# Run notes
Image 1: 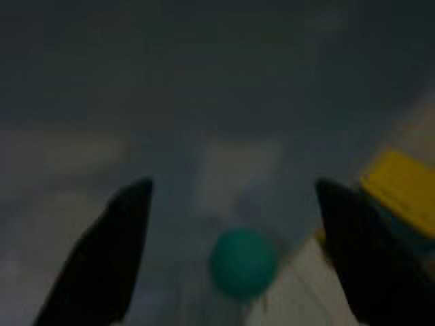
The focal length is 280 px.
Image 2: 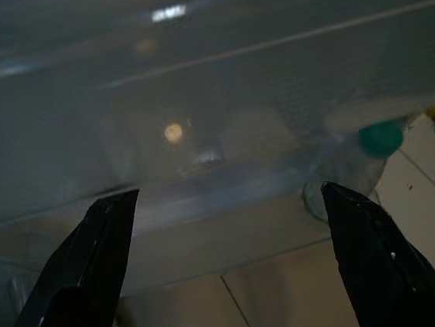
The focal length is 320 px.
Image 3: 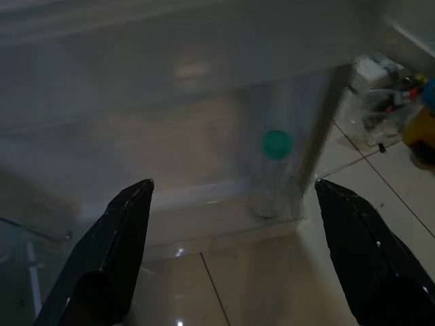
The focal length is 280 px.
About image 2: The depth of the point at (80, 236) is 8 cm.
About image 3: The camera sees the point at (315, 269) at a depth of 75 cm.
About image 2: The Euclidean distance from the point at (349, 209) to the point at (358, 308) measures 3 cm.
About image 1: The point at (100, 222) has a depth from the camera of 8 cm.
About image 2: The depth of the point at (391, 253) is 7 cm.
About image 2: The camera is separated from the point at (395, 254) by 7 cm.
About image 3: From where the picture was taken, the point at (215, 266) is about 79 cm away.
